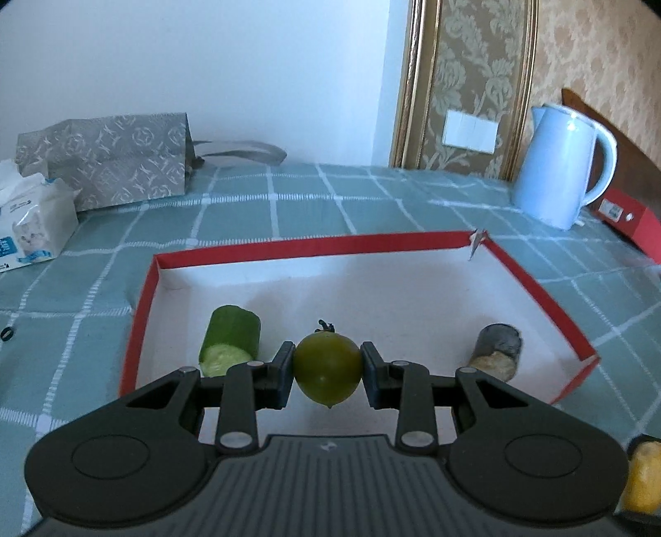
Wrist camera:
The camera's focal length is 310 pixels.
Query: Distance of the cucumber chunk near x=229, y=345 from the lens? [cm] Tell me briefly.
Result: The depth is 16 cm.
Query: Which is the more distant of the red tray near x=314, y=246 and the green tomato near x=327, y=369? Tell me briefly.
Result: The red tray, it's more distant.
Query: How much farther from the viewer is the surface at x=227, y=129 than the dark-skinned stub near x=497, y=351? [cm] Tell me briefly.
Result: The surface at x=227, y=129 is 44 cm farther back.
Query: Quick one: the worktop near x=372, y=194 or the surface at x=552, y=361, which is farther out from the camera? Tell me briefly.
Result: Looks like the worktop near x=372, y=194.
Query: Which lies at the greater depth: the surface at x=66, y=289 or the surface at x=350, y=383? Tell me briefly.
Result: I think the surface at x=66, y=289.
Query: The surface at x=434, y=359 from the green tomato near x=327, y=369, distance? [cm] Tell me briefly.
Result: Roughly 11 cm in a straight line.
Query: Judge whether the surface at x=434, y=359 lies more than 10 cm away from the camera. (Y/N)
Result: Y
